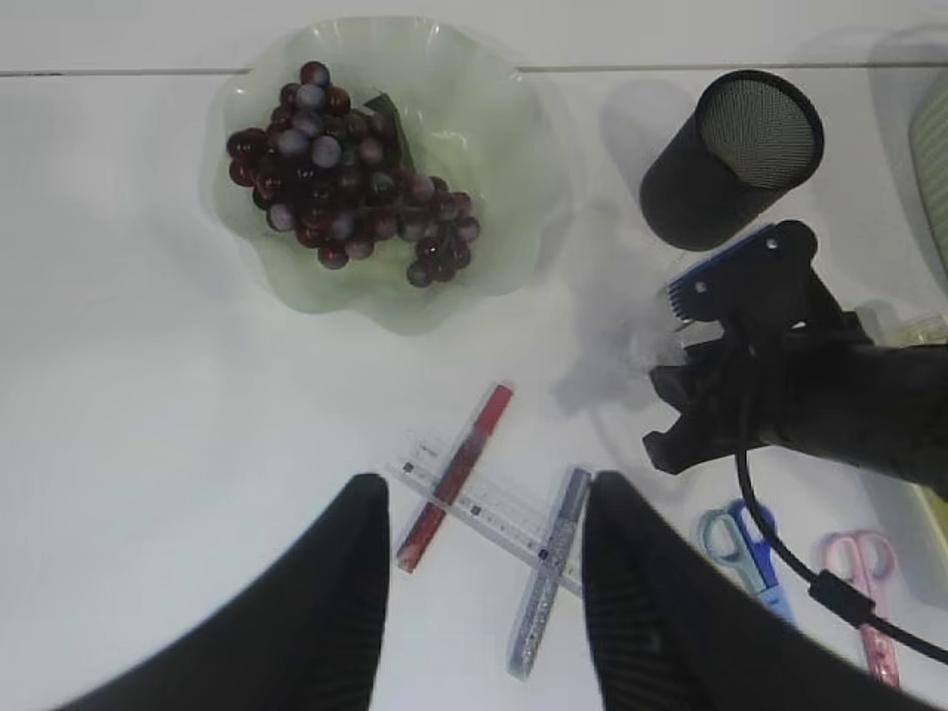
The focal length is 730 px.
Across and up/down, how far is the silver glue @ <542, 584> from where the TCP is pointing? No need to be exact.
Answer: 39 mm right; 239 mm down
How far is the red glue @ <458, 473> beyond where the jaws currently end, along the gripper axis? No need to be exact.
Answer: 301 mm
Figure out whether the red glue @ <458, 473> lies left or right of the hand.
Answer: Left
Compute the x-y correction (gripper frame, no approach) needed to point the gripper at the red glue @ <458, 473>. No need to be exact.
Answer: 15 mm left; 179 mm down
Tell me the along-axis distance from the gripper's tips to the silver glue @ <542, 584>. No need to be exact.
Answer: 269 mm
